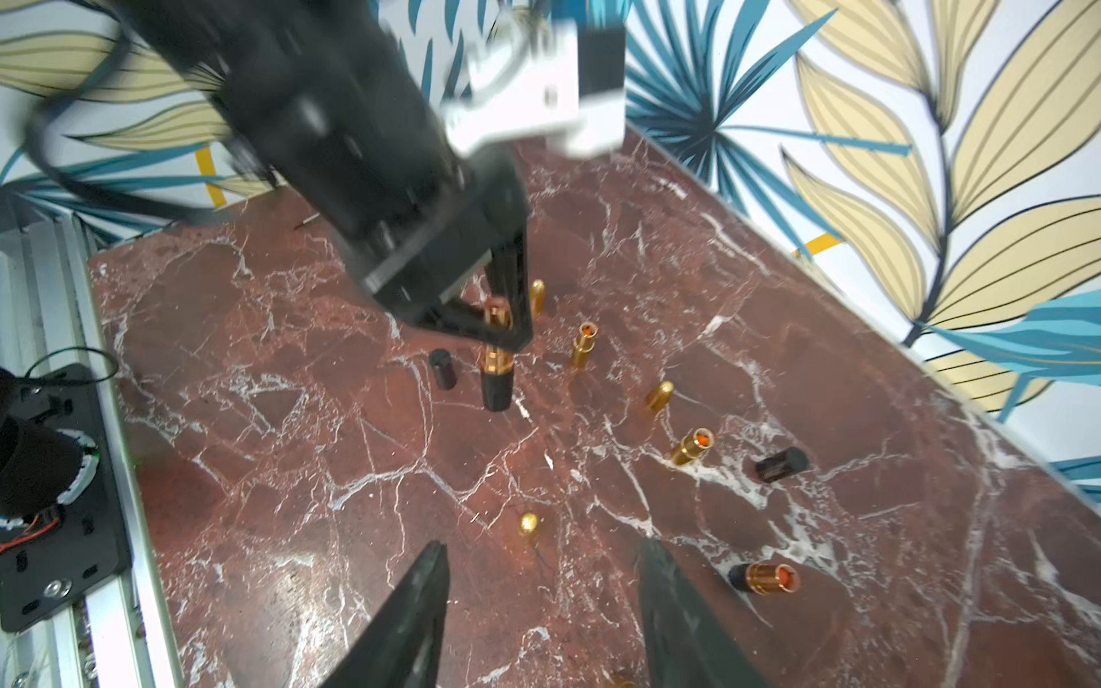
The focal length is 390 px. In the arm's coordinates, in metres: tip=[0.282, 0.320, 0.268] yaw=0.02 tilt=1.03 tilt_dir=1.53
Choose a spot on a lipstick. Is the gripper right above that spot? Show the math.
Lipstick: pixel (496, 357)
Going straight down, the gripper lands at: (508, 588)
Offset right in the picture: about -0.018 m
Offset up in the picture: about 0.101 m
Picture right, in the arm's axes = (cos(yaw), sin(yaw)) = (cos(0.02), sin(0.02)) = (1.000, 0.020)
Picture up, in the arm's axes = (-sin(yaw), cos(yaw)) = (-0.020, 1.000)
Move = offset right * picture right + offset up * picture up = -0.018 * (1.000, 0.020) + 0.101 * (-0.020, 1.000) = (-0.020, 0.101) m
Goal = tip + move = (0.282, 0.320) + (-0.020, 0.101) = (0.262, 0.421) m
Distance to move = sqrt((-0.020)^2 + 0.101^2) = 0.103 m
Lined up (within 0.02 m)? 0.103 >= 0.02, so no
